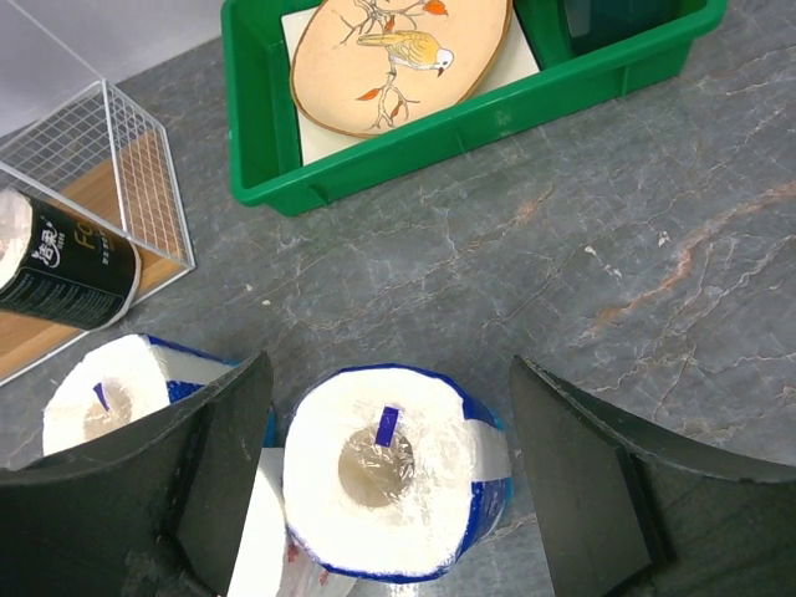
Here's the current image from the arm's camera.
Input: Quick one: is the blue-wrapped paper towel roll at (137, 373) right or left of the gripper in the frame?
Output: Left.
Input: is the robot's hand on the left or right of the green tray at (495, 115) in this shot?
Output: Left.
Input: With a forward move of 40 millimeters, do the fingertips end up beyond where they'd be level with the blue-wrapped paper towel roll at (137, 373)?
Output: Nope.
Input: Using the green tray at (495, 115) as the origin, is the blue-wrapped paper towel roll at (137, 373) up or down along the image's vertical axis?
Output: Down.
